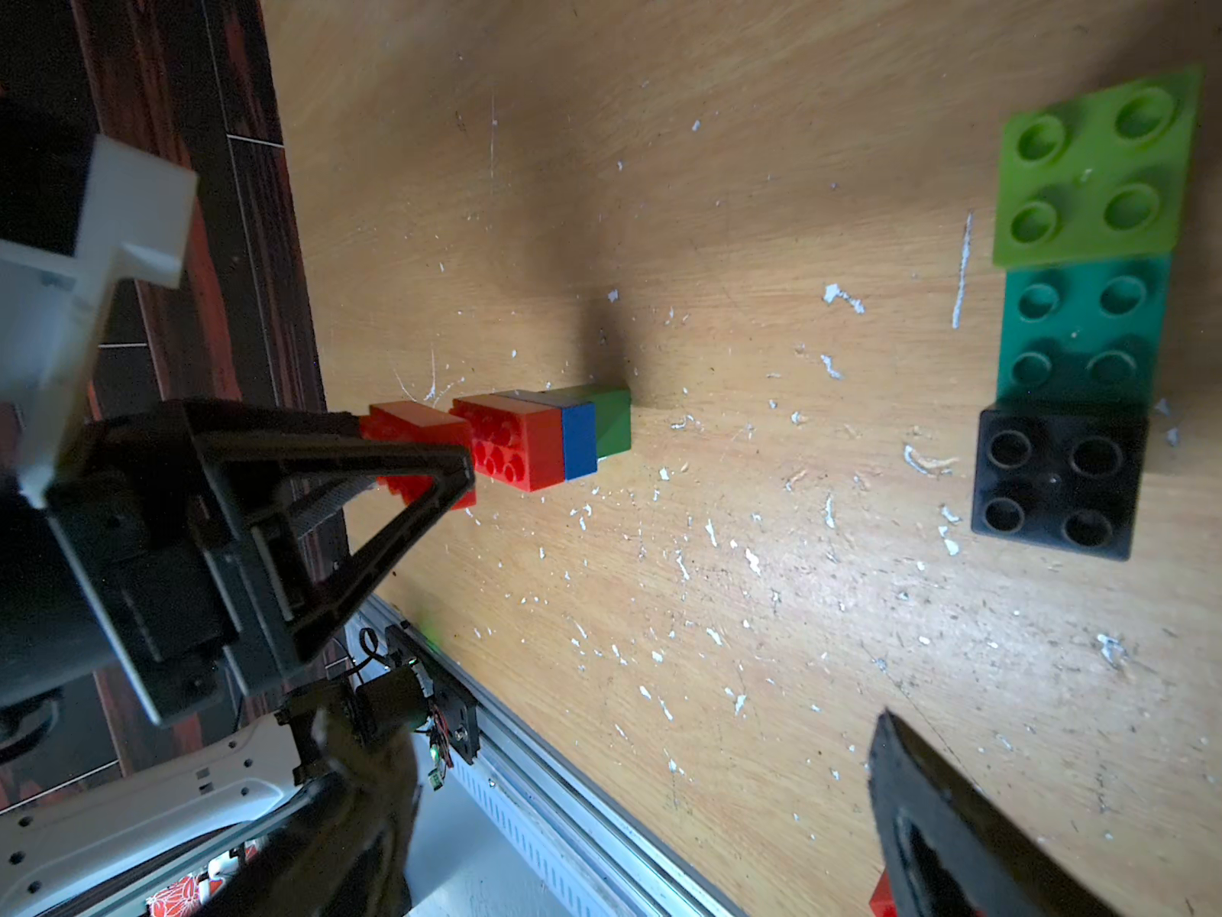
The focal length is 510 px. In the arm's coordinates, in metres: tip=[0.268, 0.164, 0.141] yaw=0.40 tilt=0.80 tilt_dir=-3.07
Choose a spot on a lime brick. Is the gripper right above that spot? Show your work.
Lime brick: at (1094, 166)
Where the gripper would land: (889, 541)
Error right in the image ≈ 0.043 m
Error up in the image ≈ 0.102 m
Image right, in the arm's axes = (cos(yaw), sin(yaw)) = (cos(0.40), sin(0.40)) = (0.921, 0.389)
Image up, in the arm's axes = (-sin(yaw), cos(yaw)) = (-0.389, 0.921)
Move = error right × image right + error up × image up = 0.043 × (0.921, 0.389) + 0.102 × (-0.389, 0.921) = (0.000, 0.111) m
New position = tip + move = (0.268, 0.164) + (0.000, 0.111) = (0.268, 0.275) m
Length of the move = √(0.000² + 0.111²) = 0.111 m
Lined up (within 0.02 m)? 0.111 ≥ 0.02, so no
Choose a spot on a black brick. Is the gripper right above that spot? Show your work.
Black brick: at (1055, 476)
Where the gripper would land: (889, 541)
Error right in the image ≈ 0.046 m
Error up in the image ≈ 0.040 m
Image right, in the arm's axes = (cos(yaw), sin(yaw)) = (cos(0.40), sin(0.40)) = (0.921, 0.389)
Image up, in the arm's axes = (-sin(yaw), cos(yaw)) = (-0.389, 0.921)
Move = error right × image right + error up × image up = 0.046 × (0.921, 0.389) + 0.040 × (-0.389, 0.921) = (0.027, 0.055) m
New position = tip + move = (0.268, 0.164) + (0.027, 0.055) = (0.295, 0.219) m
Length of the move = √(0.027² + 0.055²) = 0.061 m
Lined up (within 0.02 m)? 0.061 ≥ 0.02, so no
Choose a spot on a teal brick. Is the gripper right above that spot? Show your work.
Teal brick: at (1078, 333)
Where the gripper would land: (889, 541)
Error right in the image ≈ 0.044 m
Error up in the image ≈ 0.070 m
Image right, in the arm's axes = (cos(yaw), sin(yaw)) = (cos(0.40), sin(0.40)) = (0.921, 0.389)
Image up, in the arm's axes = (-sin(yaw), cos(yaw)) = (-0.389, 0.921)
Move = error right × image right + error up × image up = 0.044 × (0.921, 0.389) + 0.070 × (-0.389, 0.921) = (0.013, 0.082) m
New position = tip + move = (0.268, 0.164) + (0.013, 0.082) = (0.281, 0.246) m
Length of the move = √(0.013² + 0.082²) = 0.083 m
Lined up (within 0.02 m)? 0.083 ≥ 0.02, so no
